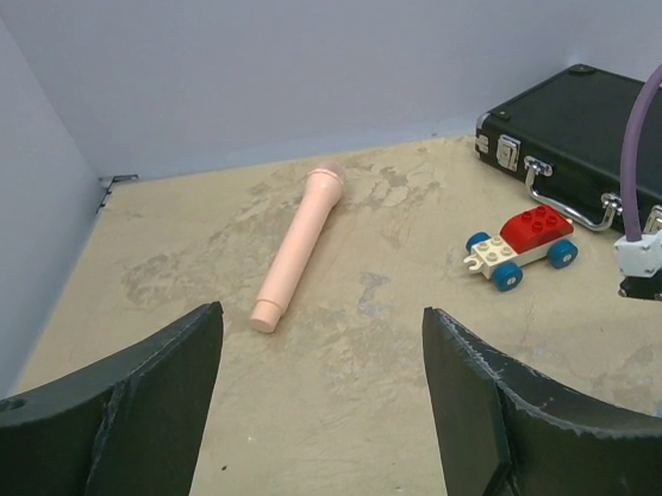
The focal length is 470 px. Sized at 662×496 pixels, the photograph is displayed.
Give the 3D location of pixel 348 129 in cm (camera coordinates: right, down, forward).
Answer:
(2.5, -17.2, 66.8)

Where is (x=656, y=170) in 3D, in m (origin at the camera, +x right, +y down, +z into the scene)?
(0.320, -0.076, 0.438)

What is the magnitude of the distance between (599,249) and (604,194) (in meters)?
0.056

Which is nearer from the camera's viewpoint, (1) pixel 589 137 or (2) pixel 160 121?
(1) pixel 589 137

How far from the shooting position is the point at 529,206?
520 millimetres

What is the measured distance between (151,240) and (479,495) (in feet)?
1.817

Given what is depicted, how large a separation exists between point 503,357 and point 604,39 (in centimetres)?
66.3

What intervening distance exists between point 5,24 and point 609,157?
2.323 ft

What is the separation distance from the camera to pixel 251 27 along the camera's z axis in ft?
1.876

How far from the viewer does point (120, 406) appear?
8.0cm

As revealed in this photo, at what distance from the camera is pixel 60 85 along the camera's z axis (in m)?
0.616

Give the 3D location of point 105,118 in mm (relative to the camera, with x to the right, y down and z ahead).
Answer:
(-314, -181, 651)

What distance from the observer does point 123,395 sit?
81 millimetres

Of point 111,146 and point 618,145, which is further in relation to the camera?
point 111,146

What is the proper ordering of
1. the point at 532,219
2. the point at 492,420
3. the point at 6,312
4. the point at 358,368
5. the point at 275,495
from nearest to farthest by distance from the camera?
the point at 492,420 → the point at 275,495 → the point at 358,368 → the point at 532,219 → the point at 6,312

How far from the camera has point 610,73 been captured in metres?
0.586

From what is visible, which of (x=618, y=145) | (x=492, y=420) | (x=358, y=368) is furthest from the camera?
(x=618, y=145)

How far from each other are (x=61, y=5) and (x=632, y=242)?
25.12 inches

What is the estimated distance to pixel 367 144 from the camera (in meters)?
0.675

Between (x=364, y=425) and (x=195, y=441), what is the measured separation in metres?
0.273

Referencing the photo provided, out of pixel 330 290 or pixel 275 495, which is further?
pixel 330 290

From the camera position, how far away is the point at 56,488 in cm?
6.3

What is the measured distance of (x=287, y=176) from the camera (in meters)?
0.634
